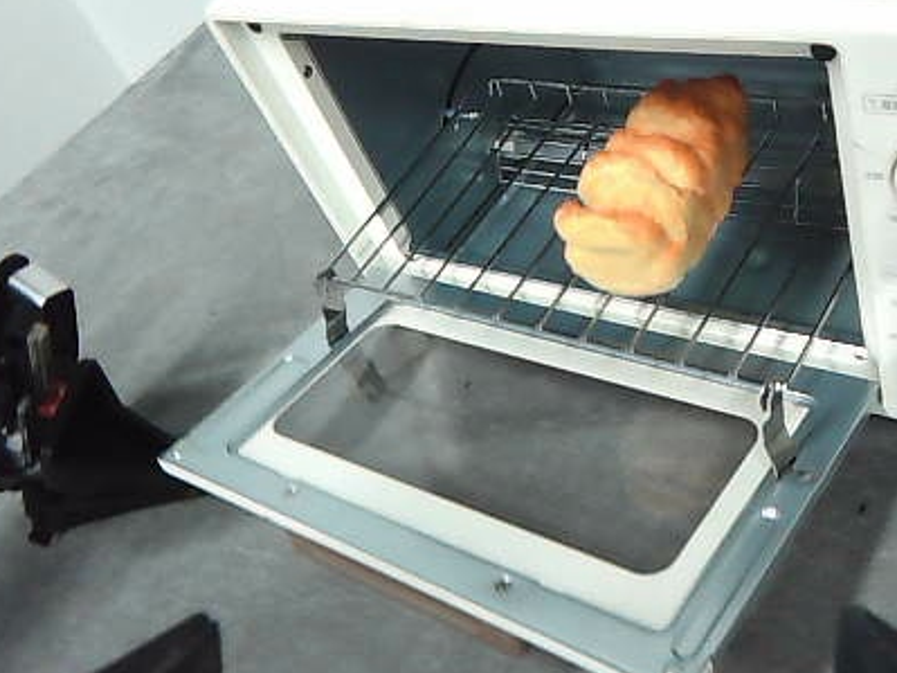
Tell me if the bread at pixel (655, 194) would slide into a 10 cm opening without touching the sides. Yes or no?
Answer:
yes
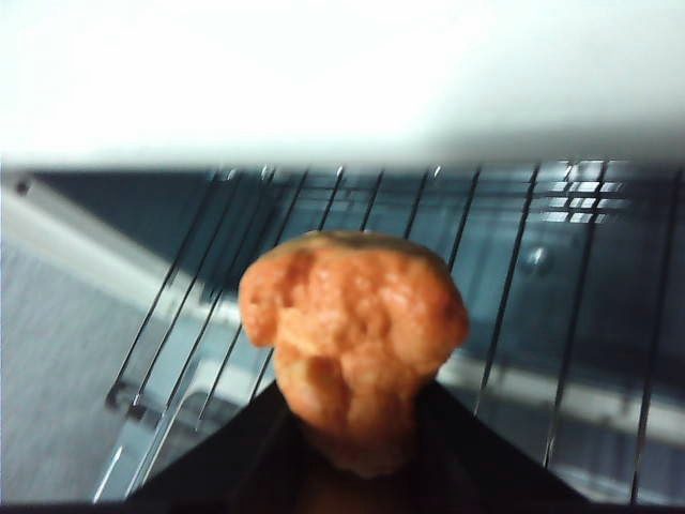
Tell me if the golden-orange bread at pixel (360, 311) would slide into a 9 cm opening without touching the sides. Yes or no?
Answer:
yes
